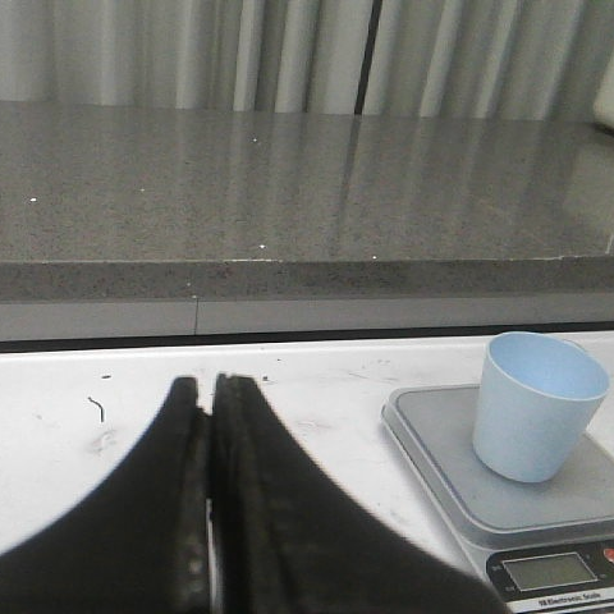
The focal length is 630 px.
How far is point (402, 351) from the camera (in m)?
0.64
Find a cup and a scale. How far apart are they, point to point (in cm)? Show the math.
Cup: at (521, 429), depth: about 40.5 cm
Scale: at (544, 543), depth: about 40.4 cm
Gap across the image: about 7.4 cm
Depth gap = 40.5 - 40.4 = 0.1 cm
Total distance = sqrt(gap across the image^2 + depth gap^2) = sqrt(7.4^2 + 0.1^2) = 7.4 cm
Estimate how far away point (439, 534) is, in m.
0.43
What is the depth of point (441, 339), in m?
0.67
